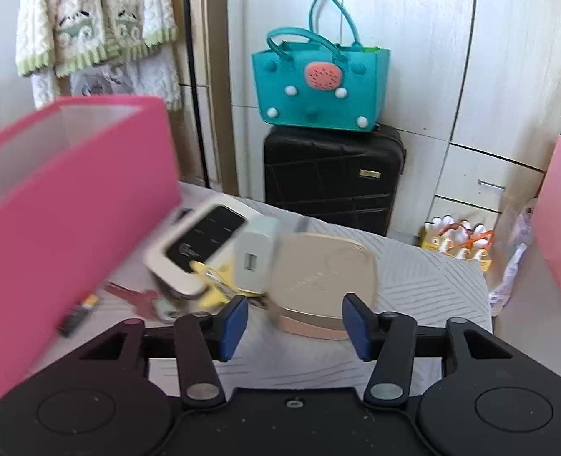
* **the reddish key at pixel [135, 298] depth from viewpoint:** 0.217 m
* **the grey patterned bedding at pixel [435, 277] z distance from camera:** 0.233 m
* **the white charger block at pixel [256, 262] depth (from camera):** 0.202 m
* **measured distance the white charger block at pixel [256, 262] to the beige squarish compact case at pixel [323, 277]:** 0.045 m
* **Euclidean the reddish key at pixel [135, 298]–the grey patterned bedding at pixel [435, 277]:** 0.242 m
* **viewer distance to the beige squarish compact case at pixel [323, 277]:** 0.205 m
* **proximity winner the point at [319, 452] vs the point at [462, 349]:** the point at [319, 452]
